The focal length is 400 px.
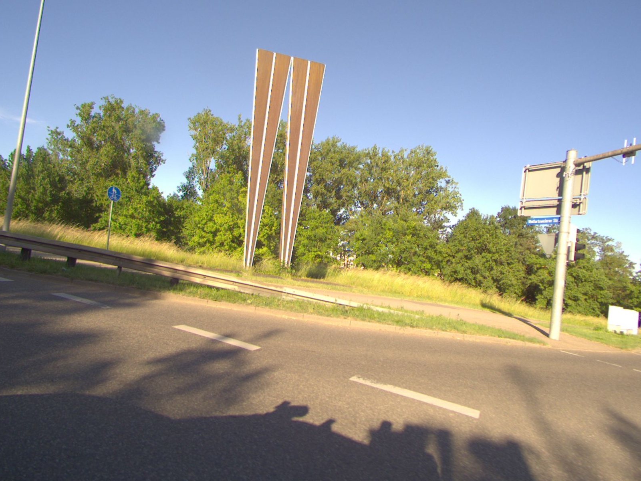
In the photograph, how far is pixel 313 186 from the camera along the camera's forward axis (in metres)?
76.6

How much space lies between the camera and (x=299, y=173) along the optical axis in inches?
869

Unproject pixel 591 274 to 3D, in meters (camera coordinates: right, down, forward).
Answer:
(40.70, 4.87, 58.74)

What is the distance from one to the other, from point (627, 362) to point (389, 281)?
11.2 metres

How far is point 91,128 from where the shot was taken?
6170 cm

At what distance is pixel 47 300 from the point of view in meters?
6.92

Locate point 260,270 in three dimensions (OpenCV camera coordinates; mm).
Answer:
(-3409, 1667, 22395)

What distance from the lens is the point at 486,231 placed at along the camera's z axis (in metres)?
59.5

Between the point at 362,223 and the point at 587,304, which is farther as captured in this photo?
the point at 362,223

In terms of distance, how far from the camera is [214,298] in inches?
331

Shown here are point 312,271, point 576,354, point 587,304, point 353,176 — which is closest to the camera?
point 576,354

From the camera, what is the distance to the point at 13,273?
28.6 ft

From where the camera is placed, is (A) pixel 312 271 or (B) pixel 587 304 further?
(B) pixel 587 304

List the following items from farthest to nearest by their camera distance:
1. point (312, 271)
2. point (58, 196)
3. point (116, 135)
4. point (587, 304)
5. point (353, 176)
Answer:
point (353, 176) → point (116, 135) → point (587, 304) → point (58, 196) → point (312, 271)

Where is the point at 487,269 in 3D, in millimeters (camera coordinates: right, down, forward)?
(24222, 4063, 56915)

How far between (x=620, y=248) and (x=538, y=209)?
84702 millimetres

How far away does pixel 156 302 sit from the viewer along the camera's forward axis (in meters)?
8.11

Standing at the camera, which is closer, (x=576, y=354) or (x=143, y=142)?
(x=576, y=354)

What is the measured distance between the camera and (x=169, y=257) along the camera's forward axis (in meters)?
21.6

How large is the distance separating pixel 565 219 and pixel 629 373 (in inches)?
198

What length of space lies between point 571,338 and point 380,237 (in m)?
43.1

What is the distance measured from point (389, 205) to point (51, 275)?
6660 cm

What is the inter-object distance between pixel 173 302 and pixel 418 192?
7163 cm
